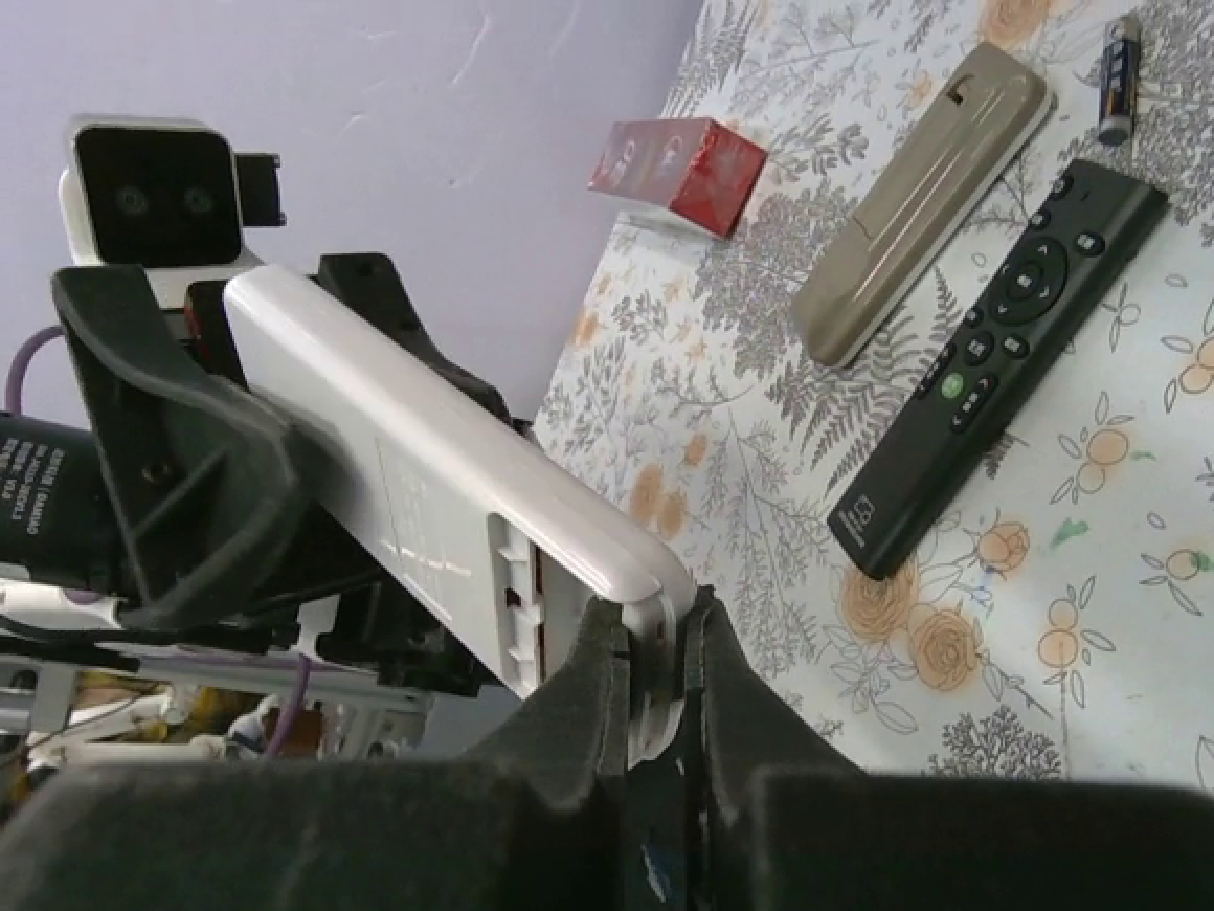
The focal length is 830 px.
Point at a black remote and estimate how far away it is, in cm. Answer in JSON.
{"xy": [1095, 218], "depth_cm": 24.7}
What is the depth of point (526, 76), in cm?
63.4
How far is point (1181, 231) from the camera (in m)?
0.24
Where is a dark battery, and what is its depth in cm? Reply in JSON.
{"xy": [1122, 32], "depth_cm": 26.3}
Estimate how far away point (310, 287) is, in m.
0.18
